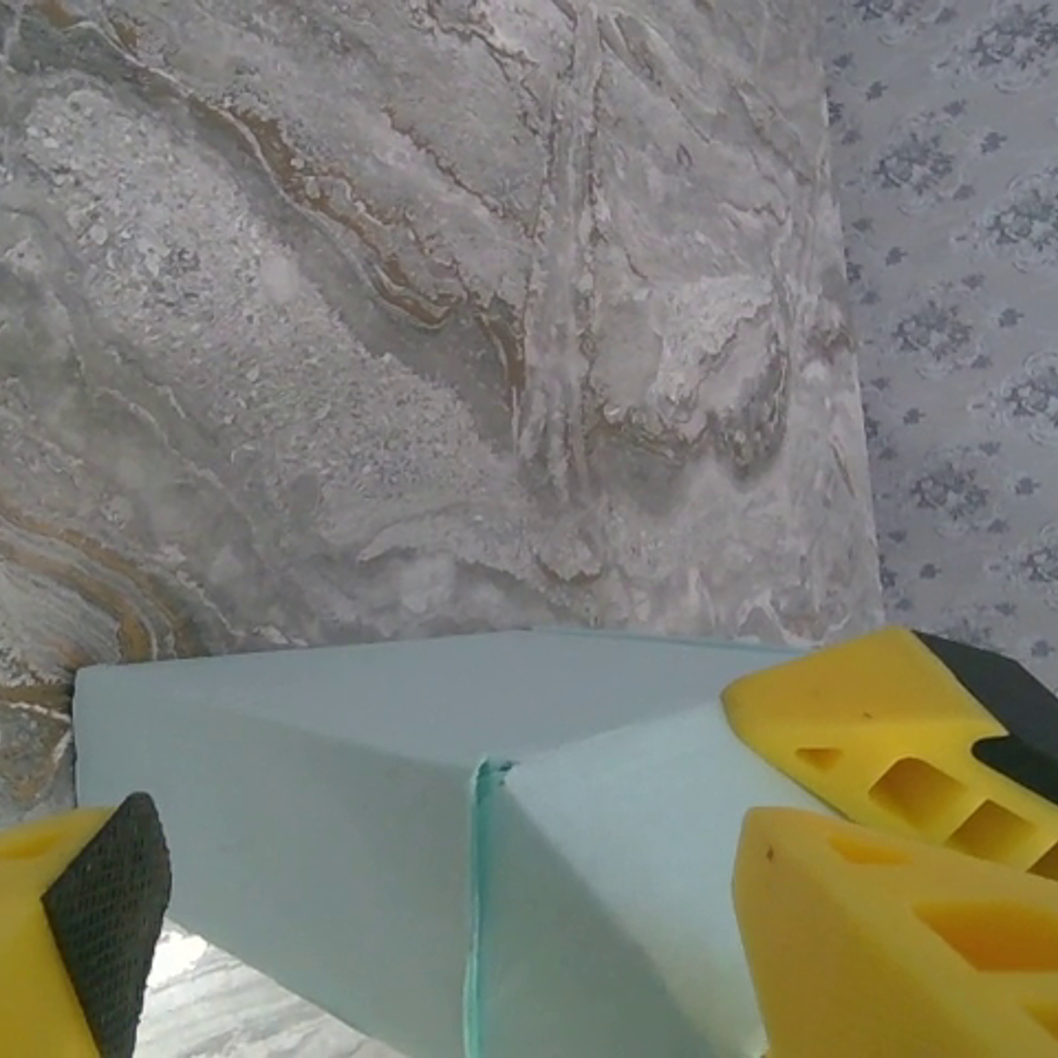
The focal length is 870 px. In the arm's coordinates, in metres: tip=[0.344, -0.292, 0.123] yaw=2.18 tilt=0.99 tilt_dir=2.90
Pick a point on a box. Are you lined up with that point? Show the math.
Box: at (333, 794)
Going straight down, the gripper lands at: (22, 768)
Offset right in the picture ≈ 0.012 m
Offset up in the picture ≈ 0.001 m
Picture right, in the arm's axes = (cos(yaw), sin(yaw)) = (cos(2.18), sin(2.18)) = (-0.572, 0.820)
Picture up, in the arm's axes = (-sin(yaw), cos(yaw)) = (-0.820, -0.572)
Move = offset right × picture right + offset up × picture up = 0.012 × (-0.572, 0.820) + 0.001 × (-0.820, -0.572) = (-0.008, 0.009) m
Goal = tip + move = (0.344, -0.292) + (-0.008, 0.009) = (0.336, -0.283) m
Distance to move = √((-0.008)² + 0.009²) = 0.012 m
Lined up (within 0.02 m)? 0.012 < 0.02, so yes
